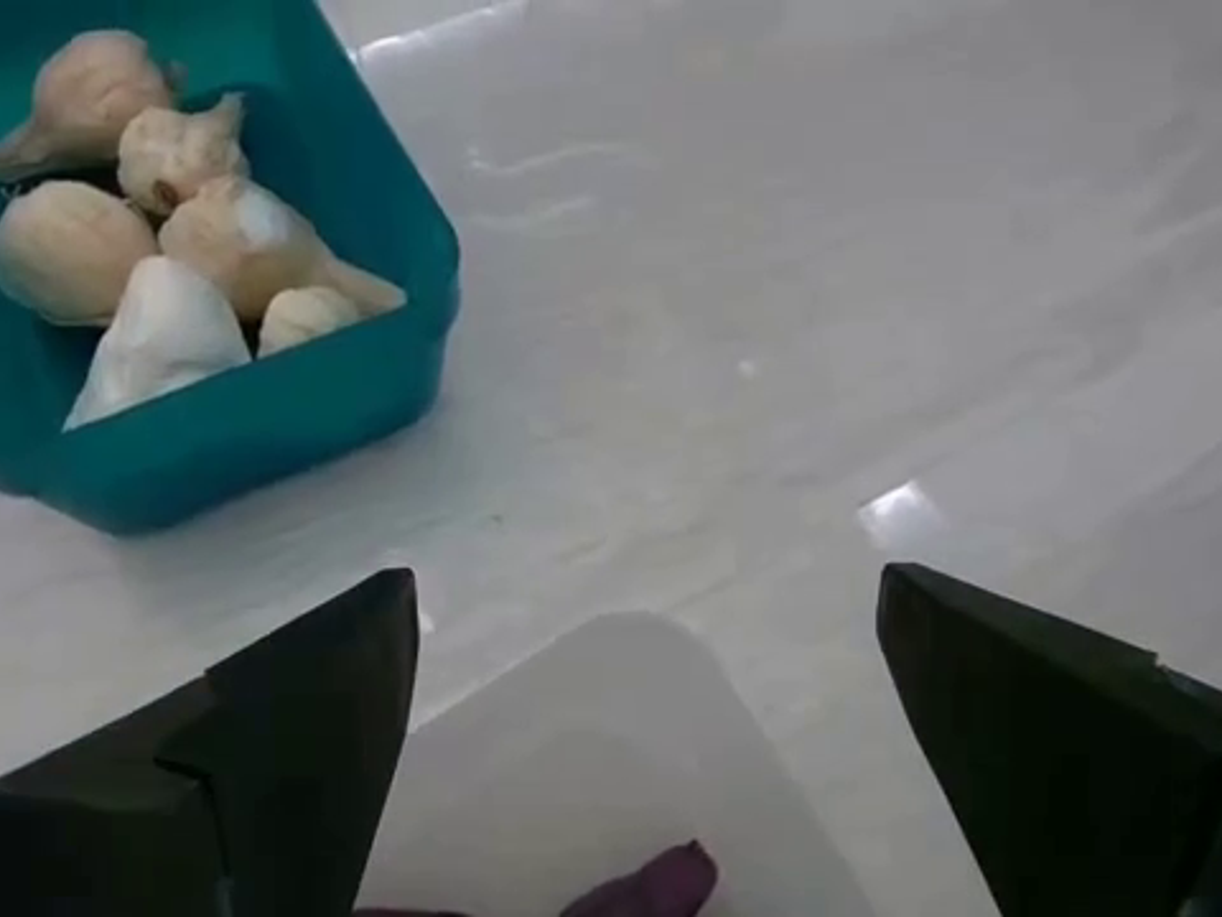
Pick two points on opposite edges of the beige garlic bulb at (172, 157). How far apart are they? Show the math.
Actual span ~ 3.5 cm
Edge pixels: (121, 166), (237, 147)
Span in pixels = sqrt((237 - 121)**2 + (166 - 147)**2) = 118 px
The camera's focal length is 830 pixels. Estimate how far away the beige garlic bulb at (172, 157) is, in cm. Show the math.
Depth = focal length * actual span / span in pixels = 830 * 3.5 / 118 = 24.6 cm
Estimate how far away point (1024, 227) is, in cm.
31.3
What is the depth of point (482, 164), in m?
0.31
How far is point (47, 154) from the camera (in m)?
0.27
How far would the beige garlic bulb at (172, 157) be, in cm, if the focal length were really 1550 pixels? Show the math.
Depth = focal length * actual span / span in pixels = 1550 * 3.5 / 118 = 46.0 cm
